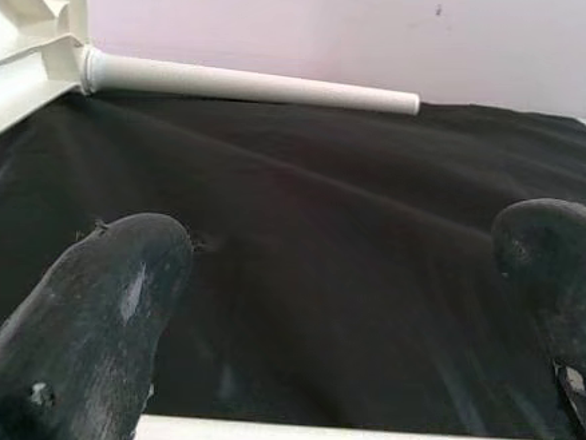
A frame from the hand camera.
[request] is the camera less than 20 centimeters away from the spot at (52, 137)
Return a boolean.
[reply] False
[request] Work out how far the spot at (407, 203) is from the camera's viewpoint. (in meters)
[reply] That's 0.380 meters.
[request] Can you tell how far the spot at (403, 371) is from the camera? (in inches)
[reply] About 9.5 inches from the camera.
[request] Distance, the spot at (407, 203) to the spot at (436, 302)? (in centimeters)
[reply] Just about 11.0 centimeters.
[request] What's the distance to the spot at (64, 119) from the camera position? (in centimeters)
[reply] Approximately 45.1 centimeters.
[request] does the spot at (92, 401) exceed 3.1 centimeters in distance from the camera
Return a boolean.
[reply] True
